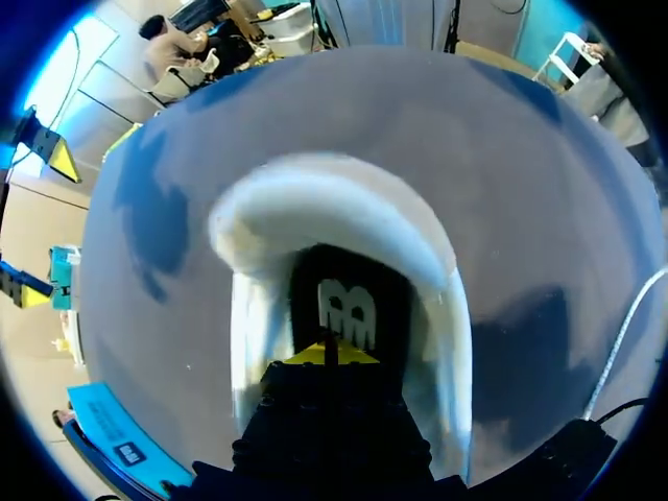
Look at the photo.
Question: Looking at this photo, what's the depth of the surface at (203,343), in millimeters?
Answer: The surface at (203,343) sits 173mm from the camera.

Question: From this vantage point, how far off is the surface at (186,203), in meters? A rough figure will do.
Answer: The distance from the camera to the surface at (186,203) is 0.20m.

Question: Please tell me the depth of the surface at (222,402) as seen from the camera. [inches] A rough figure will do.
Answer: In this image, the depth of the surface at (222,402) is roughly 6in.

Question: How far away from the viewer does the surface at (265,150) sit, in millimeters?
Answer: From the lens, the surface at (265,150) is about 184mm away.

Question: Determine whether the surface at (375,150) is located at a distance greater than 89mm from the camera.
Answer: Yes

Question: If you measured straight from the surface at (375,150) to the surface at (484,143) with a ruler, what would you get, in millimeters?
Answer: distance from the surface at (375,150) to the surface at (484,143) is roughly 100mm

